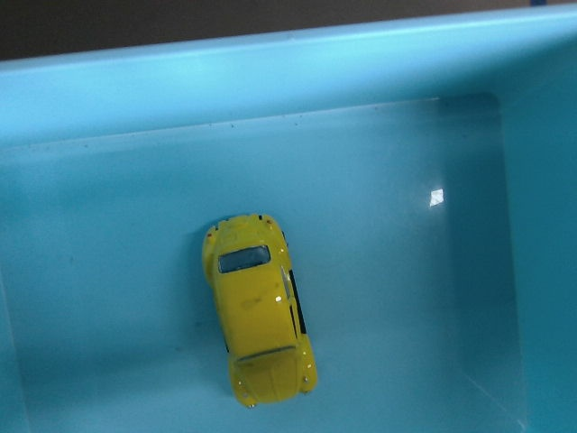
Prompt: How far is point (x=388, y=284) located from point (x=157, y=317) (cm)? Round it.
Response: 13cm

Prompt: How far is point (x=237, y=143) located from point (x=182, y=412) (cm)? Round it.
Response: 15cm

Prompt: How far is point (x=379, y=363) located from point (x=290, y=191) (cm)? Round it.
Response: 11cm

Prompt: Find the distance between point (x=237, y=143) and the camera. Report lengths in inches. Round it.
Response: 9in

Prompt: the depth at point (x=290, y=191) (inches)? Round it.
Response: 9in

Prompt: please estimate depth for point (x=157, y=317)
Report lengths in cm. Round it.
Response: 23cm

